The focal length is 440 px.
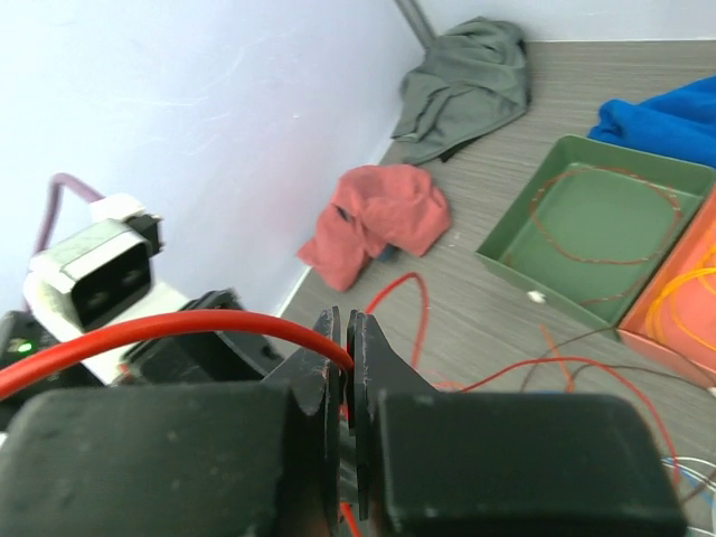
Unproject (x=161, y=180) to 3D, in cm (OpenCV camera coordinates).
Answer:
(-30.5, -13.4, 67.1)

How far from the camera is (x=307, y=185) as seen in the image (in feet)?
2.734

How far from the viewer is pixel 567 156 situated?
585 millimetres

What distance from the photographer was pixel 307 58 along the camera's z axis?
74.2 centimetres

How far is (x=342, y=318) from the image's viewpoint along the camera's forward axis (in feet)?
2.381

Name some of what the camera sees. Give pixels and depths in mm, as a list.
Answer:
- green tray (509, 270): 517 mm

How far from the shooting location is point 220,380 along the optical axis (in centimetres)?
21.8

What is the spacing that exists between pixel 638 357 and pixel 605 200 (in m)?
0.202

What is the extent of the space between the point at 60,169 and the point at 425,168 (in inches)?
21.58

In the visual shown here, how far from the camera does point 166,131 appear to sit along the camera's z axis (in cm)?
64.9

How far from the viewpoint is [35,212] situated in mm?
586

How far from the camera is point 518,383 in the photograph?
1.715ft

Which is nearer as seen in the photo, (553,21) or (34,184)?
(34,184)

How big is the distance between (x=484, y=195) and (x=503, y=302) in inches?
7.07

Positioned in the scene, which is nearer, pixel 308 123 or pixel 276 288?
pixel 308 123

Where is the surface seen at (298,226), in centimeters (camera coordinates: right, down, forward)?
(-12.0, -8.1, 85.5)

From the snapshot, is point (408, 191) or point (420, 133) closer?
point (408, 191)

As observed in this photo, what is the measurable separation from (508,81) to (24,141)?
2.226 feet
